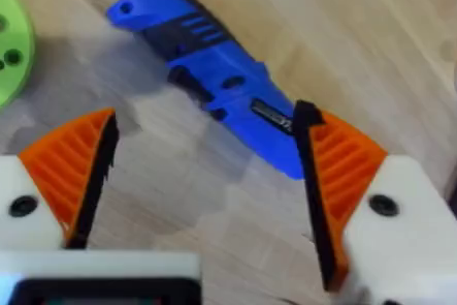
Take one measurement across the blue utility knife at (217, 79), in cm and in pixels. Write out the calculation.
Real size ≈ 4.7 cm
Edges: (198, 100), (245, 50)
Size in the image = √((245 − 198)² + (100 − 50)²) = 69 px
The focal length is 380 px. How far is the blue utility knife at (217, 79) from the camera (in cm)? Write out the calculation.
Depth = focal length × real size ÷ size in the image = 380 × 4.7 ÷ 69 = 25.9 cm
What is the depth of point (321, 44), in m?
0.339
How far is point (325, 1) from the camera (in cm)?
33.6
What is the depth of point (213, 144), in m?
0.297
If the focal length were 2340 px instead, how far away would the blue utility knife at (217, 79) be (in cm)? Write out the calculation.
Depth = focal length × real size ÷ size in the image = 2340 × 4.7 ÷ 69 = 159.4 cm
